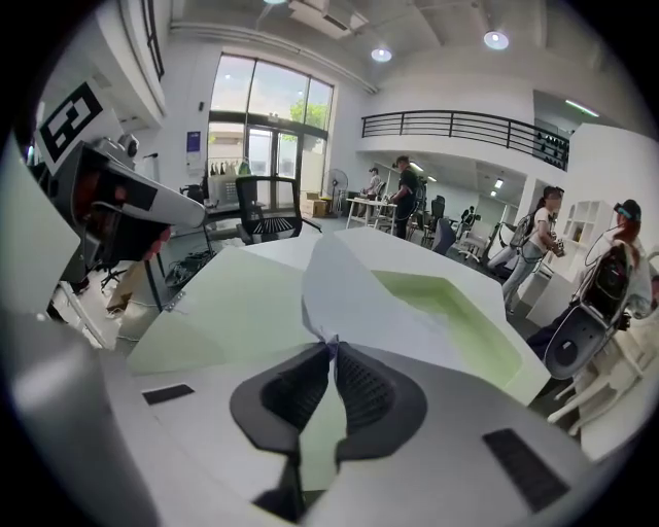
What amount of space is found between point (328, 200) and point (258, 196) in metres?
4.261

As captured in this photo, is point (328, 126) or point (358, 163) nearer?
point (328, 126)

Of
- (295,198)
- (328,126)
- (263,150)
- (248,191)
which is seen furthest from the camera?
(328,126)

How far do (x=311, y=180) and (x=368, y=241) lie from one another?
521.4 cm

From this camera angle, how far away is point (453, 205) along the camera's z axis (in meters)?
5.496

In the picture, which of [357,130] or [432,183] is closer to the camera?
[357,130]

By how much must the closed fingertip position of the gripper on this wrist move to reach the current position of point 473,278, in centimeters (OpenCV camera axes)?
(53.8, -0.1, 38.1)

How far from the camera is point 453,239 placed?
1.518 meters

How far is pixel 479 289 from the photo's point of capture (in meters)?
0.421

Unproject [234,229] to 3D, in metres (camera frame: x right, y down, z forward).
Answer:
(-1.081, -0.384, 1.471)

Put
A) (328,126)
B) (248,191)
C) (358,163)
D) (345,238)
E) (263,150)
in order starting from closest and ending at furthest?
(345,238), (248,191), (263,150), (328,126), (358,163)

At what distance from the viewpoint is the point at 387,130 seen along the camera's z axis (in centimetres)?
417.7

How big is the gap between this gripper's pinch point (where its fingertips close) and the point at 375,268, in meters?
0.383

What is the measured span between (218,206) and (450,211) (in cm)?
772.1

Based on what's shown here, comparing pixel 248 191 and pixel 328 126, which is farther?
pixel 328 126

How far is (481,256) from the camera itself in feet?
10.277

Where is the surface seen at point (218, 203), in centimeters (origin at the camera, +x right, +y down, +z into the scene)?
(-110.7, -58.6, 121.9)

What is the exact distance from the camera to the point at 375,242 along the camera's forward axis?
670 millimetres

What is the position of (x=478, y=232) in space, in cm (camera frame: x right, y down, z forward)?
(361.9, -83.8, 309.9)

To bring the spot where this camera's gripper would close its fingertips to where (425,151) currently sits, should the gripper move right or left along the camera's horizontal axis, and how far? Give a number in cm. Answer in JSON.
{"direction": "right", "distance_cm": 268.9}

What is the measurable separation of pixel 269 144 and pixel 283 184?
3.887m

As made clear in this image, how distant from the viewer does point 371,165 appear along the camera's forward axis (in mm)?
5768

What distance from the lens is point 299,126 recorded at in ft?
12.148

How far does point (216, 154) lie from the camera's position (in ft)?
9.110

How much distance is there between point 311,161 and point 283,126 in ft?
4.729

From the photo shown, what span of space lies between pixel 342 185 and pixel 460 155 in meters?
3.691
